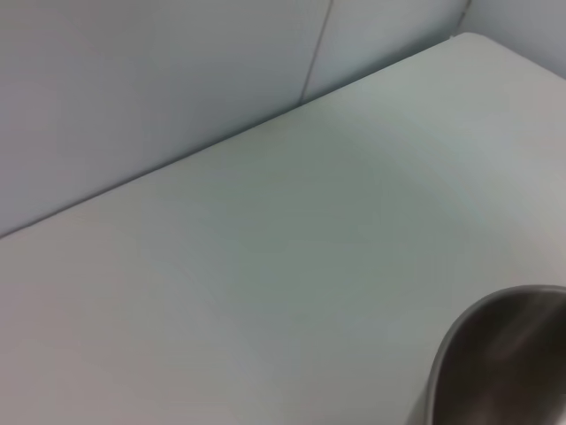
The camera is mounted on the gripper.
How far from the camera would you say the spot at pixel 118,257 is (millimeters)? 332 mm
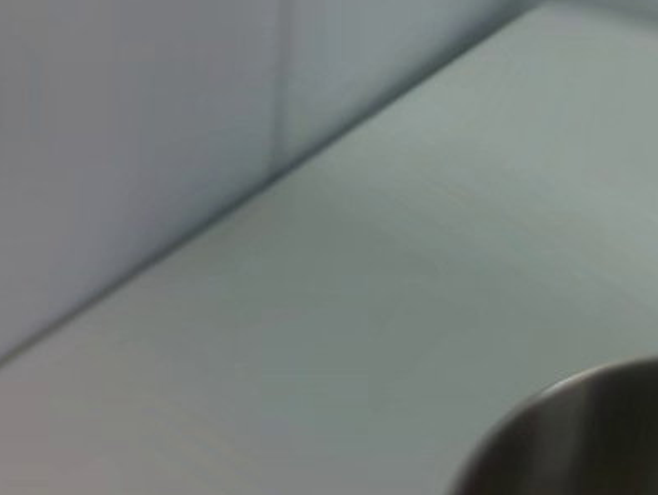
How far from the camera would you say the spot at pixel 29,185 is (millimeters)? 431 mm
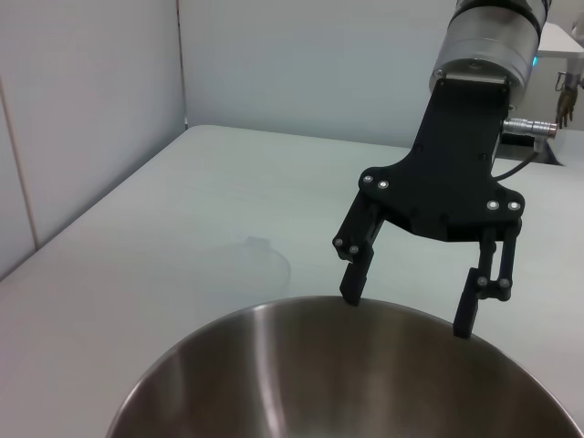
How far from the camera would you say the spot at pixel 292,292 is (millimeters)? 498 mm
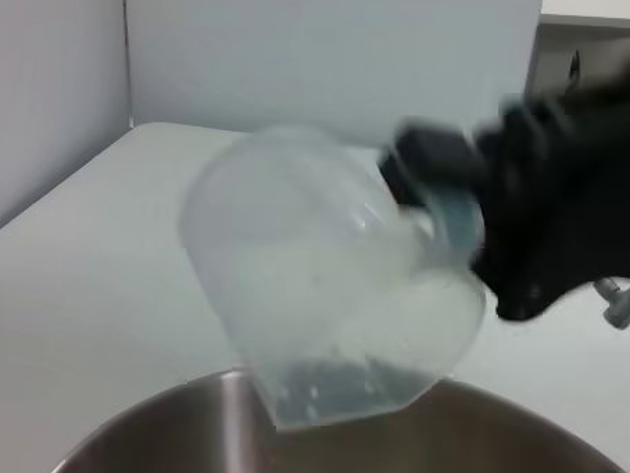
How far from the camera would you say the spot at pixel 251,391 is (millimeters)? 350 mm
